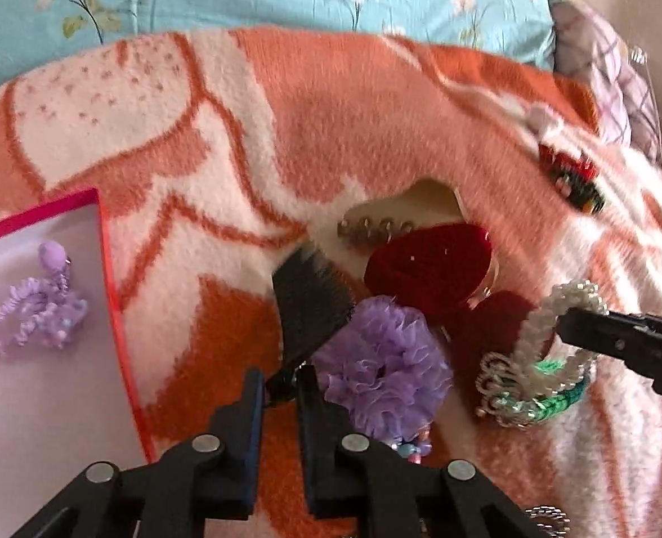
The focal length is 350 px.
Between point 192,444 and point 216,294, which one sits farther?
point 216,294

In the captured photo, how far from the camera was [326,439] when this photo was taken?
81 mm

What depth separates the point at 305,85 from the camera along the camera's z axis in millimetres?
340

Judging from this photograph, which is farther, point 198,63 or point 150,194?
point 198,63

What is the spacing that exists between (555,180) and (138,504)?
42.5 centimetres

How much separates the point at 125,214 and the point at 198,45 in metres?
0.199

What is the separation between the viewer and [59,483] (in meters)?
0.108

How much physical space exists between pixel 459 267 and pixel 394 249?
0.145ft

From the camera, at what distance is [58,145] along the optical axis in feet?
0.752

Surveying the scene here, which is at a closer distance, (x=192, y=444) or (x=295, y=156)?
(x=192, y=444)

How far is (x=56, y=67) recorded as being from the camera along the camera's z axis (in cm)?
22.6

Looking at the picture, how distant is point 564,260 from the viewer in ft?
0.840

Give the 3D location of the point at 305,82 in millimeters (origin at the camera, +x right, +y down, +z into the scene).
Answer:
(-21, -204, 341)

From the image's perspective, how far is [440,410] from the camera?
0.613 ft

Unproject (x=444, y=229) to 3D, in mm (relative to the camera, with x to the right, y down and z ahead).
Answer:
(76, -26, 222)

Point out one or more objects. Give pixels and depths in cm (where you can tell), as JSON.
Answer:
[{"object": "orange-and-cream blanket", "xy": [351, 115], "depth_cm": 32.6}, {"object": "black toothed comb", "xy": [308, 306]}]

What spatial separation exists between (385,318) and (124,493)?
0.154 meters

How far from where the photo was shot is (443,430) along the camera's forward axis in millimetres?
179
